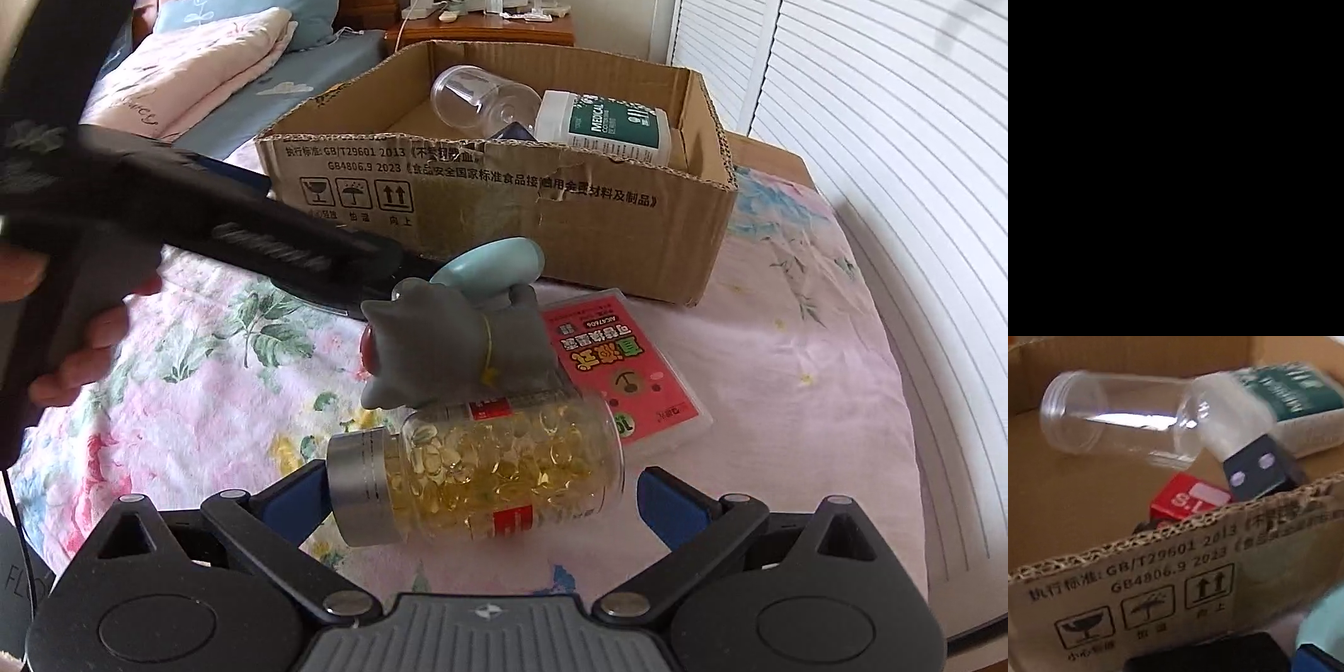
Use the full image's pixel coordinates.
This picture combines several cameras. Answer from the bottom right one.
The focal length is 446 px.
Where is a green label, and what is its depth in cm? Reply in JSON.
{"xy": [1297, 404], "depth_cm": 23.1}
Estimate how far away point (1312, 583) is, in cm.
19.3
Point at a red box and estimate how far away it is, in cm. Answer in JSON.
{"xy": [1189, 500], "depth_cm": 20.4}
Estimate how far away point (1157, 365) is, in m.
0.354
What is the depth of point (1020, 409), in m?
0.337
